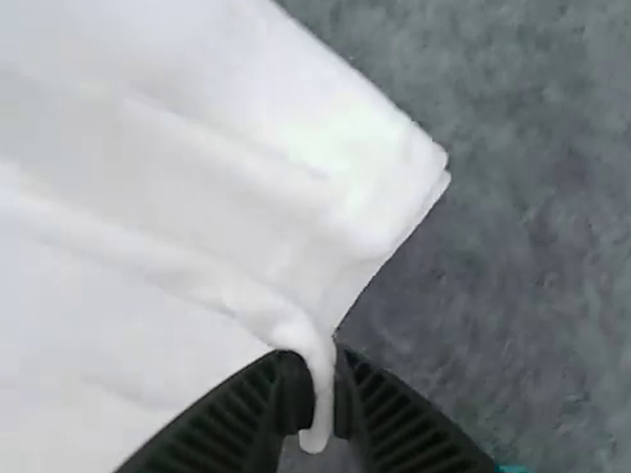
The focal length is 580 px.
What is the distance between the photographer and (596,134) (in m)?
0.196

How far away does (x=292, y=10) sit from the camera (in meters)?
0.167

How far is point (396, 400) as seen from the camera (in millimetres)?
110

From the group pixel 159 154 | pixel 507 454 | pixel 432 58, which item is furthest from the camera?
pixel 507 454

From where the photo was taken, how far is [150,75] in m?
0.149

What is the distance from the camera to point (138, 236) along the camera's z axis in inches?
6.01

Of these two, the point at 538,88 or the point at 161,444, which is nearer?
the point at 161,444

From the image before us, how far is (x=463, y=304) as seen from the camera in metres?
0.191

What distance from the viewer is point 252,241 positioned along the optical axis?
15.6 centimetres

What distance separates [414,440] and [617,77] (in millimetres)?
159

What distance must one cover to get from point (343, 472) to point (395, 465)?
105 millimetres

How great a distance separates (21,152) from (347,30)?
0.303ft

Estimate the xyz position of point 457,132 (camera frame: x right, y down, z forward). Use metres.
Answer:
(0.045, -0.033, 0.183)

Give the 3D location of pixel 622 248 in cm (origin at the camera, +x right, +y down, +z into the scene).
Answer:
(11.2, 0.4, 20.5)

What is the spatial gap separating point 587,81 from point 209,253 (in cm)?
13.8

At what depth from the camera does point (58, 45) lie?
0.145m

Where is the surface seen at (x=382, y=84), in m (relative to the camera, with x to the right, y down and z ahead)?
(0.020, -0.046, 0.176)

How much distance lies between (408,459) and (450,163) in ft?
0.369

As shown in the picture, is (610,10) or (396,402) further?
(610,10)

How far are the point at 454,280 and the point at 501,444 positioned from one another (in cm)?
6.6

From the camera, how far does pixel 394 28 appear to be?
0.175m

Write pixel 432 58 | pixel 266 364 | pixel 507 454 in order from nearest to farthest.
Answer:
pixel 266 364, pixel 432 58, pixel 507 454

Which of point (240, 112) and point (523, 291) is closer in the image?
point (240, 112)
